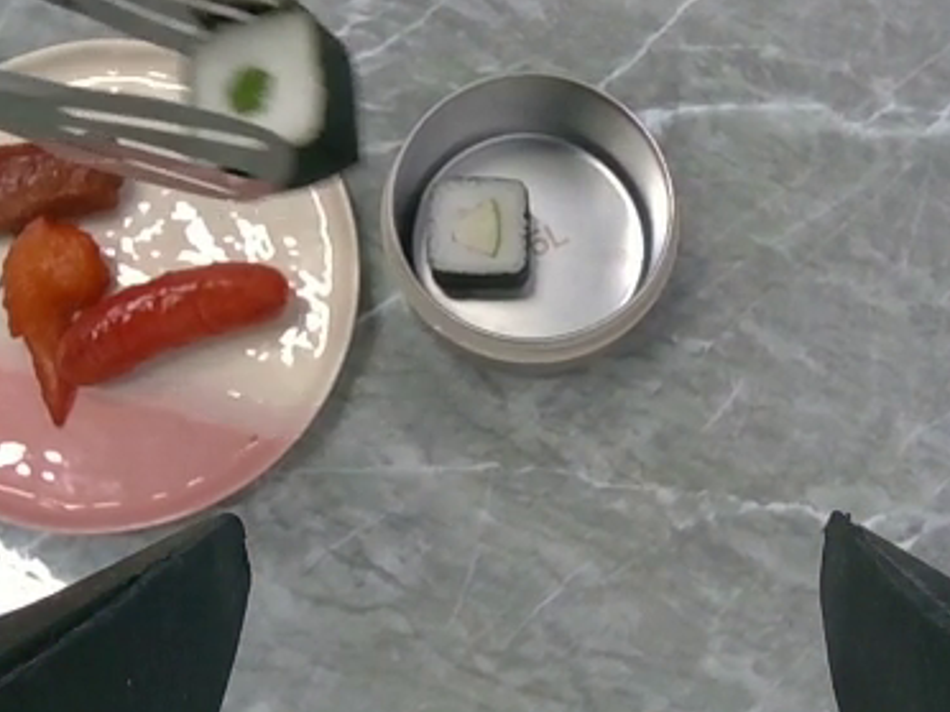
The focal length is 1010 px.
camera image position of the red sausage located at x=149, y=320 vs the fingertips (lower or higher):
Higher.
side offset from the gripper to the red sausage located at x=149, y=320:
Left 0.157 m.
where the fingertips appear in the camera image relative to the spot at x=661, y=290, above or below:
Below.
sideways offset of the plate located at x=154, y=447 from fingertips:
Left 0.161 m.
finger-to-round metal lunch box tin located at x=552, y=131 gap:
0.314 m.
